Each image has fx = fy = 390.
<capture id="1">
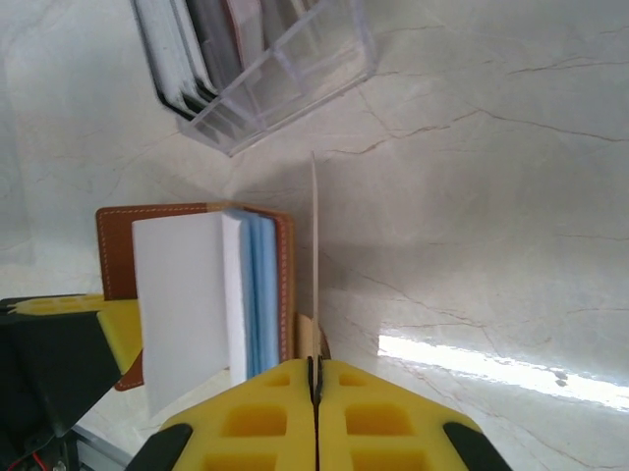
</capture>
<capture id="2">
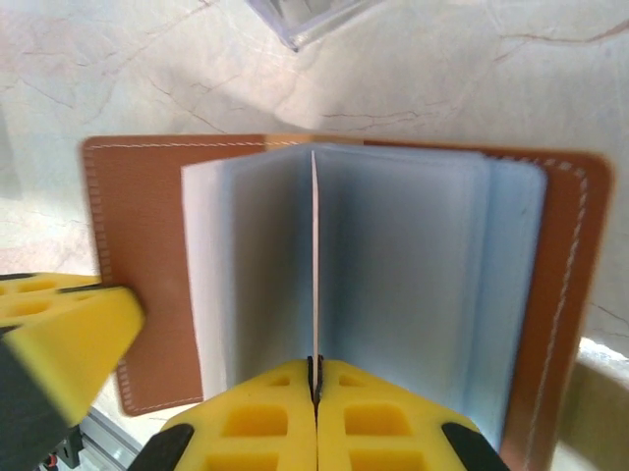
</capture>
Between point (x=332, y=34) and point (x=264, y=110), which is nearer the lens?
Of the two, point (x=264, y=110) and point (x=332, y=34), the one nearest the camera is point (x=332, y=34).
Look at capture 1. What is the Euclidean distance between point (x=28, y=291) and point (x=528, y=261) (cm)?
The straight-line distance between point (x=28, y=291) and point (x=528, y=261) is 43.6 centimetres.
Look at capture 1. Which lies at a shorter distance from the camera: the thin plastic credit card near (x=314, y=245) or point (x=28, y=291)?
Of the thin plastic credit card near (x=314, y=245) and point (x=28, y=291), the shallower in depth is the thin plastic credit card near (x=314, y=245).
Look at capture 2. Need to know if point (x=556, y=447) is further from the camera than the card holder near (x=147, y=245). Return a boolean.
false
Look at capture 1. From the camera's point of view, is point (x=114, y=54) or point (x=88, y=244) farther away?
Comparing how far point (x=88, y=244) and point (x=114, y=54) are from the camera, the farther is point (x=88, y=244).
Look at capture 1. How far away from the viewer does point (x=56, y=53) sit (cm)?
The depth at point (x=56, y=53) is 29.6 centimetres.
